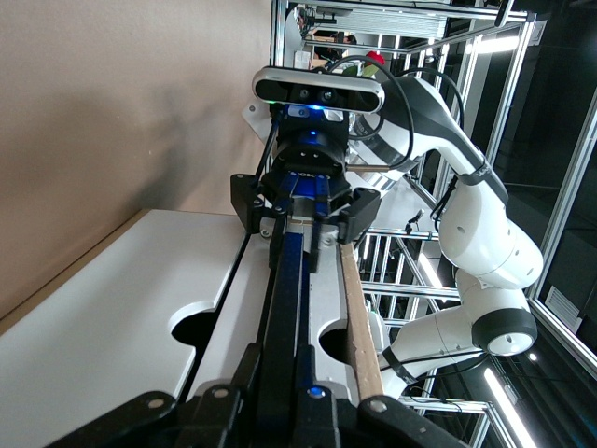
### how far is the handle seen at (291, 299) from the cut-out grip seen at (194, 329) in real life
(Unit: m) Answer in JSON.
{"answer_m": 0.084}

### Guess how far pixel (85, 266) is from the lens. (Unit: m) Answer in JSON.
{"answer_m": 0.260}

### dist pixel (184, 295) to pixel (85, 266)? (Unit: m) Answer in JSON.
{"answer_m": 0.085}

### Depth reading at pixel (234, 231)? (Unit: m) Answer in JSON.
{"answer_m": 0.330}

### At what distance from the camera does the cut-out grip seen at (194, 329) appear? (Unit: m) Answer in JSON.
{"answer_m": 0.232}

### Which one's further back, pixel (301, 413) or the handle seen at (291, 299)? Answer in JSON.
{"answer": "handle seen at (291, 299)"}

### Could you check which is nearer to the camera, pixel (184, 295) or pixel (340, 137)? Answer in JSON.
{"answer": "pixel (184, 295)"}

